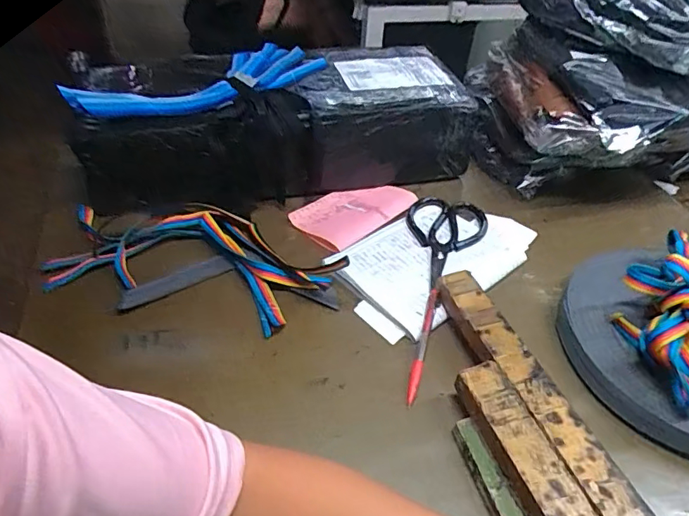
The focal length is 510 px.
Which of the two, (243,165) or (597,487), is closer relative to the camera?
(597,487)

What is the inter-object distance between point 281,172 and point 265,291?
0.623 ft

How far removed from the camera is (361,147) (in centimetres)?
68.1

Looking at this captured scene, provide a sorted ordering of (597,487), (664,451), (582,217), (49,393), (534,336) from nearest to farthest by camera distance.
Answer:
(49,393)
(597,487)
(664,451)
(534,336)
(582,217)

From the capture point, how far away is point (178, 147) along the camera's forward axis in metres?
0.635

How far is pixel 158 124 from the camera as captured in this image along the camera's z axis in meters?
0.618

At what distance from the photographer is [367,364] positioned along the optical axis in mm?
501

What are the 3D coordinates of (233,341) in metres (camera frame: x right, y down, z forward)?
(-0.114, 0.086, 0.523)

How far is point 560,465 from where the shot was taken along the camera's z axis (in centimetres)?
38.8

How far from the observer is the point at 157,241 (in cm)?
62.5

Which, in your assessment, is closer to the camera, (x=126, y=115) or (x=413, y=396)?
(x=413, y=396)

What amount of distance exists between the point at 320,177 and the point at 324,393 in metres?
0.322

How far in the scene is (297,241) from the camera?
667mm

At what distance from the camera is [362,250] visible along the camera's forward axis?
1.973 ft

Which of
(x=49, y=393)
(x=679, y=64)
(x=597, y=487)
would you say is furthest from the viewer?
(x=679, y=64)

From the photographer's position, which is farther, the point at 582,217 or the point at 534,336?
the point at 582,217

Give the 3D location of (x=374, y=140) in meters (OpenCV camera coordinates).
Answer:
(0.040, -0.157, 0.676)

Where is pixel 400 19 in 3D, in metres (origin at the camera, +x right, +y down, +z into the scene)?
(0.176, -0.753, 1.594)

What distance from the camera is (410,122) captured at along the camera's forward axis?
2.201ft

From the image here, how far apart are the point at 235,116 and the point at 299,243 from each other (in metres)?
0.177

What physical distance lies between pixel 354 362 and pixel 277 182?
0.295 meters

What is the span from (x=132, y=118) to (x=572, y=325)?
554mm

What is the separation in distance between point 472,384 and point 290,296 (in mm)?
226
